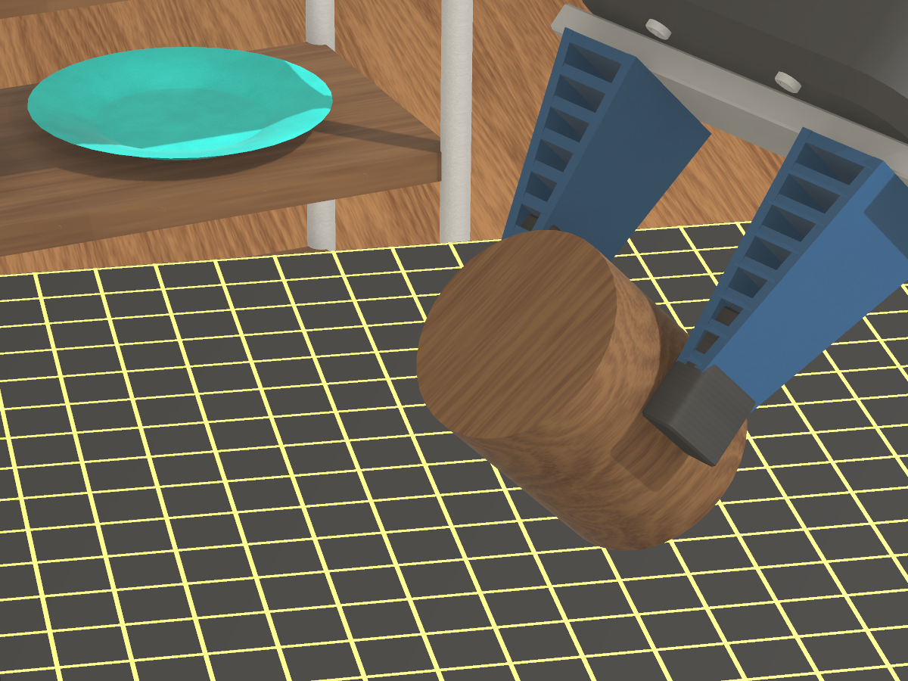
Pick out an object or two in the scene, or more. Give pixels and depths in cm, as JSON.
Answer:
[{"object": "cylinder", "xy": [567, 389], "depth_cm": 66.9}]

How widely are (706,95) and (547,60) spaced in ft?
9.232

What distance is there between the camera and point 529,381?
2.213ft

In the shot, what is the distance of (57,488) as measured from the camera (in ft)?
3.012

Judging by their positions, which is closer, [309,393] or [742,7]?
[742,7]

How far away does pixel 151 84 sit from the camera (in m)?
2.240

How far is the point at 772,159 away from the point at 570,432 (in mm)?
2640

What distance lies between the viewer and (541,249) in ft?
2.255

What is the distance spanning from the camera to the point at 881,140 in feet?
2.216

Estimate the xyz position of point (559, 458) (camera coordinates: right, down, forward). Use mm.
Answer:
(19, 21, 678)

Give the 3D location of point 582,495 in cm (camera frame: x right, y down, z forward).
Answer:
(2.3, 2.8, 69.0)

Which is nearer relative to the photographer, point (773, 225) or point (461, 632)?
point (773, 225)

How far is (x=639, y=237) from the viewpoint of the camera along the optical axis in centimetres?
106.1

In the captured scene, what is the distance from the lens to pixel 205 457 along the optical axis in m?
0.934

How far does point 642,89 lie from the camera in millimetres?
715

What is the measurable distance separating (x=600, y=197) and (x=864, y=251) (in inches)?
2.41

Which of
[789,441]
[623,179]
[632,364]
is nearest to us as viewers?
[632,364]

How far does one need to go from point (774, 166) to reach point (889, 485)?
7.777 feet
